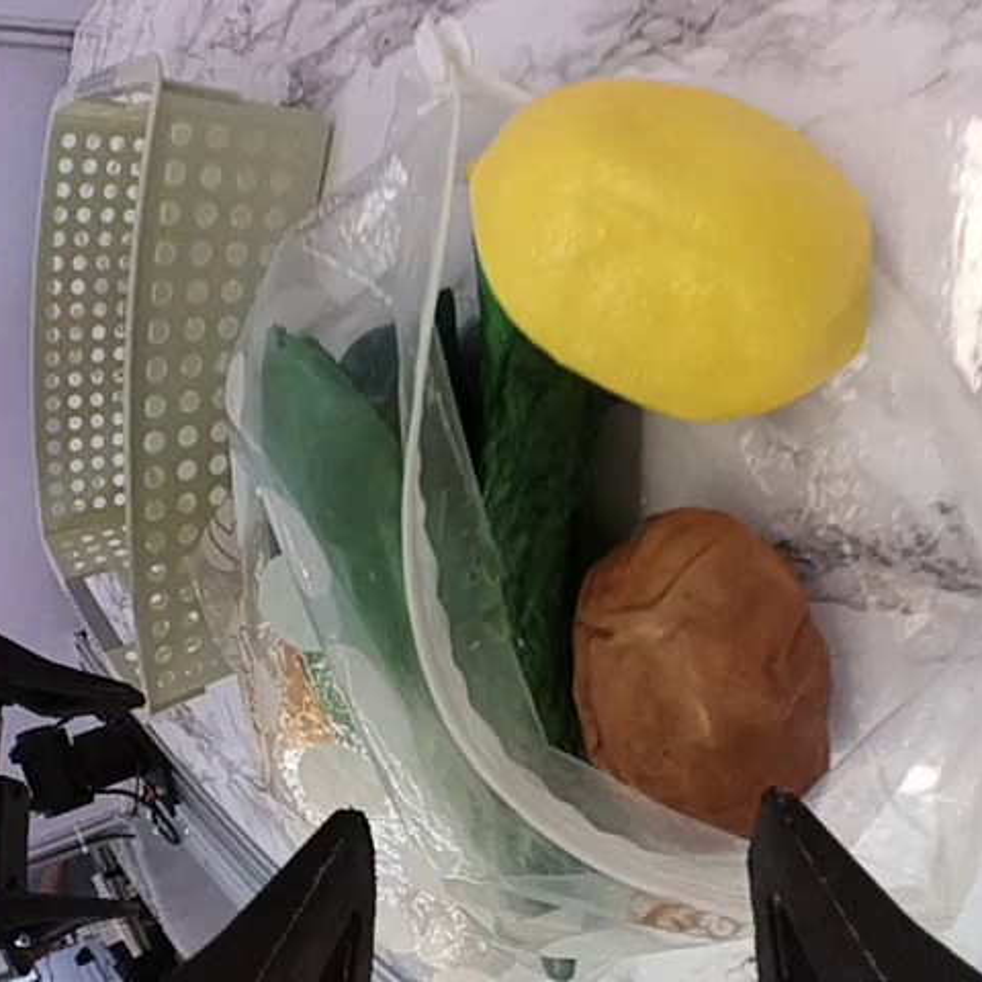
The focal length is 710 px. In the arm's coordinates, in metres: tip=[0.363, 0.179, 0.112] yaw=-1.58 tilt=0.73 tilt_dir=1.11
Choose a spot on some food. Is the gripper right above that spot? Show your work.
Food: pixel (698, 645)
Going straight down, the gripper lands at: (717, 709)
Offset right in the picture ≈ -0.005 m
Offset up in the picture ≈ 0.012 m
Picture right, in the arm's axes = (cos(yaw), sin(yaw)) = (cos(-1.58), sin(-1.58)) = (-0.009, -1.000)
Picture up, in the arm's axes = (-sin(yaw), cos(yaw)) = (1.000, -0.009)
Move = offset right × picture right + offset up × picture up = -0.005 × (-0.009, -1.000) + 0.012 × (1.000, -0.009) = (0.012, 0.005) m
New position = tip + move = (0.363, 0.179) + (0.012, 0.005) = (0.375, 0.184) m
Length of the move = √(0.012² + 0.005²) = 0.013 m
Lined up (within 0.02 m)? 0.013 < 0.02, so yes
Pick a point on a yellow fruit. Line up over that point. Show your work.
Yellow fruit: pixel (676, 246)
Going straight down, the gripper lands at: (717, 709)
Offset right in the picture ≈ -0.003 m
Offset up in the picture ≈ 0.087 m
Picture right, in the arm's axes = (cos(yaw), sin(yaw)) = (cos(-1.58), sin(-1.58)) = (-0.009, -1.000)
Picture up, in the arm's axes = (-sin(yaw), cos(yaw)) = (1.000, -0.009)
Move = offset right × picture right + offset up × picture up = -0.003 × (-0.009, -1.000) + 0.087 × (1.000, -0.009) = (0.087, 0.002) m
New position = tip + move = (0.363, 0.179) + (0.087, 0.002) = (0.450, 0.181) m
Length of the move = √(0.087² + 0.002²) = 0.087 m
Lined up before moving (within 0.02 m)? 0.087 ≥ 0.02, so no
